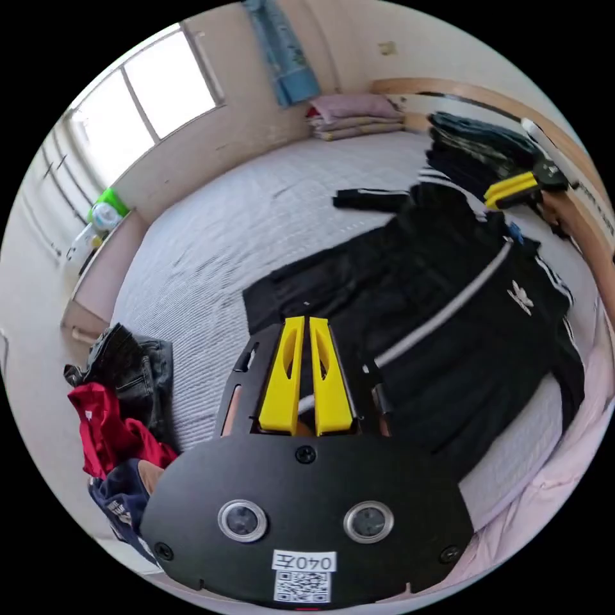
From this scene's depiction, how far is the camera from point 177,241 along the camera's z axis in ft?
2.309

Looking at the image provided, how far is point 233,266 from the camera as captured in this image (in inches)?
18.05

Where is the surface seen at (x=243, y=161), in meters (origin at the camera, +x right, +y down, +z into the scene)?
(-0.644, -1.436, 1.290)

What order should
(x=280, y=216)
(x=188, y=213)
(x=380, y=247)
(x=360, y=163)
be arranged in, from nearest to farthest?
1. (x=380, y=247)
2. (x=280, y=216)
3. (x=360, y=163)
4. (x=188, y=213)

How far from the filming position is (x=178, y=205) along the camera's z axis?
1187 mm

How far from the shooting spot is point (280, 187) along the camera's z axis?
0.674 metres

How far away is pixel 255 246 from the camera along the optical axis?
478 millimetres

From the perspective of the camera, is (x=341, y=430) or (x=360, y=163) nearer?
(x=341, y=430)

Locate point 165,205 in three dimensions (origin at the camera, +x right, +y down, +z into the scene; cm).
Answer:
(-150.5, -110.7, 129.4)

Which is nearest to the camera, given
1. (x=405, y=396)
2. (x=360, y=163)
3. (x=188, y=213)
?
(x=405, y=396)

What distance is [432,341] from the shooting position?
0.234 m

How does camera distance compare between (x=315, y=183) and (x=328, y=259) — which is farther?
(x=315, y=183)

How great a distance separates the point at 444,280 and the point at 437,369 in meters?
0.166

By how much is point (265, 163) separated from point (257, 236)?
100.2 centimetres

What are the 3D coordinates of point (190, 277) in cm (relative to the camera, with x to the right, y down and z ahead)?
(-38.9, -11.4, 49.9)

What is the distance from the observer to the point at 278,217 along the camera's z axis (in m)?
0.531

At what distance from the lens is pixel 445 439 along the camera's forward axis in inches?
6.34

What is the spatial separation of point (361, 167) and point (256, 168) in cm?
80.4

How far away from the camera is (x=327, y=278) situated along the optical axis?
1.113 ft

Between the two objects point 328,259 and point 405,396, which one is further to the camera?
point 328,259

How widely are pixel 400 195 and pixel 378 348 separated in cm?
45.2

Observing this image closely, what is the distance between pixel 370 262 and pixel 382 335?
0.490ft

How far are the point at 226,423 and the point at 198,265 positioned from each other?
0.607 m
